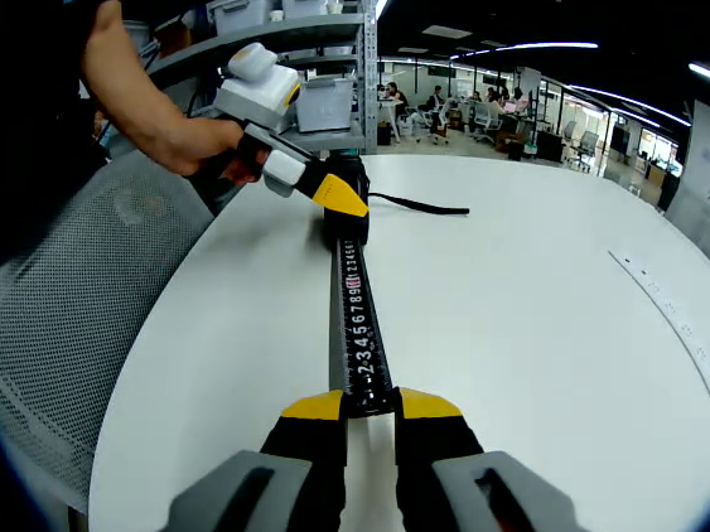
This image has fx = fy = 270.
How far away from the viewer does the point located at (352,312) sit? 6.3in
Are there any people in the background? Yes, several are sitting at desks.
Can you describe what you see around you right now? A black tape measure is stretched out over a white table, with its free end between my gripper's yellow-tipped fingers and another hand-held gripper at its case. Metal shelves with plastic bins stand behind the table on the left. Further back is an open office with people sitting at desks.
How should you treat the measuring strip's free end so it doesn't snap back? Grip it firmly and let it retract slowly.
